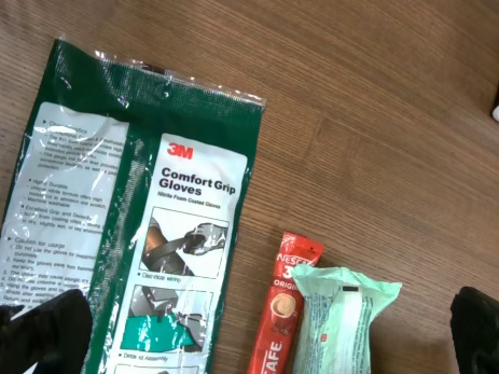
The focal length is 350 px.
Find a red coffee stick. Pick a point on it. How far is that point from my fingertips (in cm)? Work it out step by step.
Where the fingertips would meet: at (270, 309), depth ≈ 9.5 cm
Red coffee stick: at (300, 249), depth ≈ 25.2 cm
Forward = object depth − fingertip depth = 25.2 − 9.5 = 15.7 cm
Right of the fingertips ≈ 2.0 cm
Down from the fingertips ≈ 1.2 cm
Straight-line distance = √(forward² + right² + down²) = √(15.7² + 2.0² + 1.2²) = 15.9 cm
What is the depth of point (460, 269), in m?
0.32
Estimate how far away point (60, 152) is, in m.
0.20
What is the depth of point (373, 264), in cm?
28.4
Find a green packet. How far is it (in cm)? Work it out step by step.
Position in the image: (135, 163)
Opposite edges: (10, 192), (232, 250)
Size in pixels = √((232 − 10)² + (250 − 192)²) = 229 px
Physical size ≈ 13.2 cm
Distance from the camera = focal length × physical size / size in pixels = 350 × 13.2 / 229 = 20.2 cm
